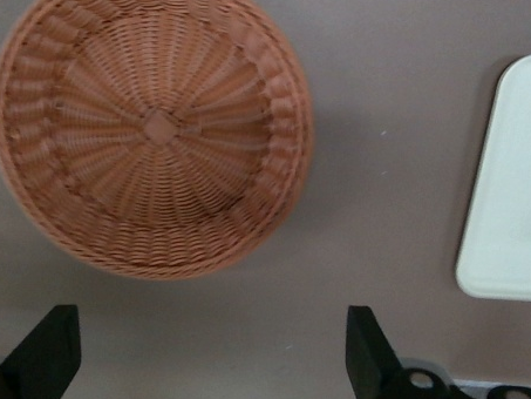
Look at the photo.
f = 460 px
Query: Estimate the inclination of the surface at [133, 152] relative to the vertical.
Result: approximately 86 degrees
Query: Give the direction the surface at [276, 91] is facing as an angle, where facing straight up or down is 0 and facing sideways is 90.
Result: approximately 56 degrees
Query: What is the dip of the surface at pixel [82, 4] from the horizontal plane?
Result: approximately 58 degrees
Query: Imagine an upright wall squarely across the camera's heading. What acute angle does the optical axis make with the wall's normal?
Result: approximately 70 degrees
